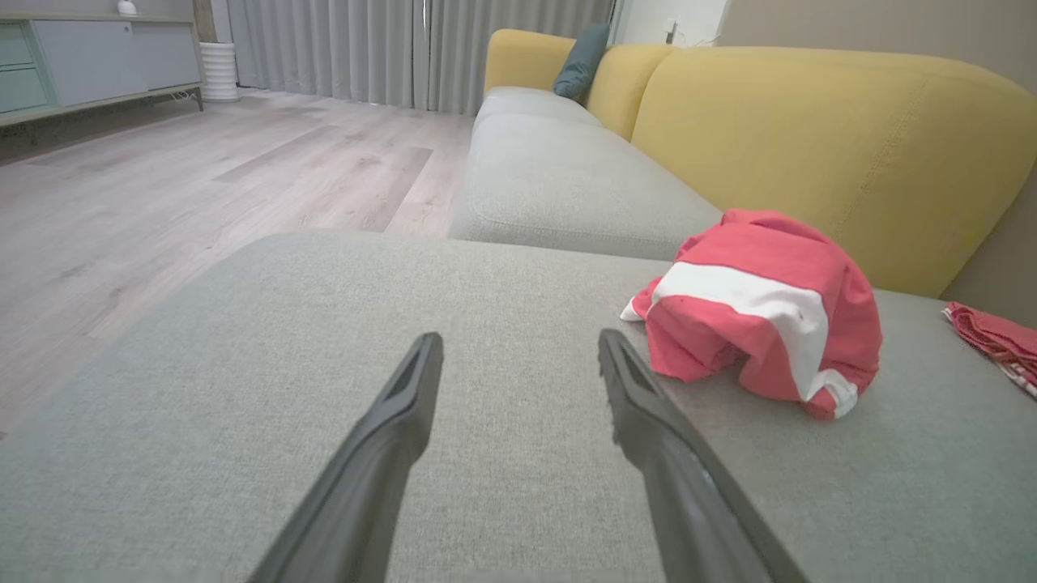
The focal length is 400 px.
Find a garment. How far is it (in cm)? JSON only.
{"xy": [761, 296], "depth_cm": 22.8}
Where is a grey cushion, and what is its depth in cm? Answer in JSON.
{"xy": [563, 191], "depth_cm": 72.0}
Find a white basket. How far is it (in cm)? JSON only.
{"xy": [217, 51], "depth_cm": 248.5}
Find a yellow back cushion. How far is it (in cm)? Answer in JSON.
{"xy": [872, 142], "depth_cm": 56.7}
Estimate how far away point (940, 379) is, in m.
0.34
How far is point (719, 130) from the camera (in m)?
0.95
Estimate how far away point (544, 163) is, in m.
0.85
